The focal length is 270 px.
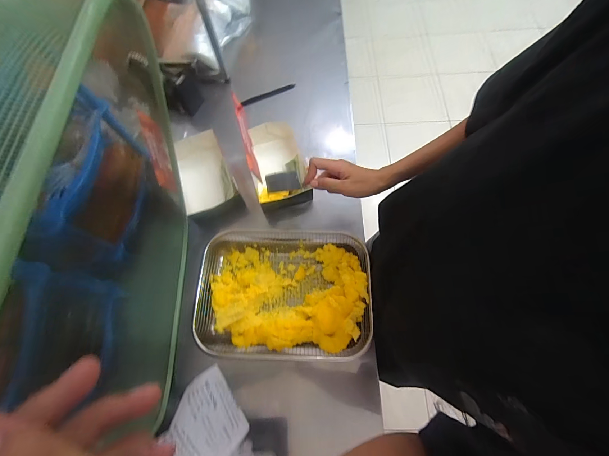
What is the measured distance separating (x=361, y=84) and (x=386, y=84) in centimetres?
16.6

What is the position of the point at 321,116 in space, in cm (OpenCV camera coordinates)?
(4.6, -29.7, 72.1)

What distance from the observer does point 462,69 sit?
162.7cm

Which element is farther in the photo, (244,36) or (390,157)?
(390,157)

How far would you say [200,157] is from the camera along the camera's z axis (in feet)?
2.03

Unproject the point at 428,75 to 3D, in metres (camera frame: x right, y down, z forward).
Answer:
(0.756, -0.925, 1.647)

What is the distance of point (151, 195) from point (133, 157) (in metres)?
0.09

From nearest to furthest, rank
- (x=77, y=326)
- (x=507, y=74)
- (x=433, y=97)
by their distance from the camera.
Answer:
(x=507, y=74) → (x=77, y=326) → (x=433, y=97)

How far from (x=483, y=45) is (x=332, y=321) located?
6.722 feet

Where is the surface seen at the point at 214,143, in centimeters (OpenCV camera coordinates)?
(-20.5, -19.3, 61.7)

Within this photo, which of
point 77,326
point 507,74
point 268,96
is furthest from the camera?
point 268,96

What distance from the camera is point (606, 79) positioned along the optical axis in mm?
307

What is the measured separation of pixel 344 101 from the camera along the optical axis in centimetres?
70.2

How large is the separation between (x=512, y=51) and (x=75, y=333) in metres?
2.37

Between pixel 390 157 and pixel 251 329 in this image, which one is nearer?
pixel 251 329

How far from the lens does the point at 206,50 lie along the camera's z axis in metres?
0.66

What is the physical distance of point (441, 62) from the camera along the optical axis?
1655mm

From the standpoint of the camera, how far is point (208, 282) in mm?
482

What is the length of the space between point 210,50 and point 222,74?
5.6 centimetres

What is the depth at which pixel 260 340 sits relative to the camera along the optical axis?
44.2 cm

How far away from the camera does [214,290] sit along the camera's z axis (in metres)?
0.48

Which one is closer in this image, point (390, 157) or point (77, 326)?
point (77, 326)

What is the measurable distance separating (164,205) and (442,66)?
1.81m
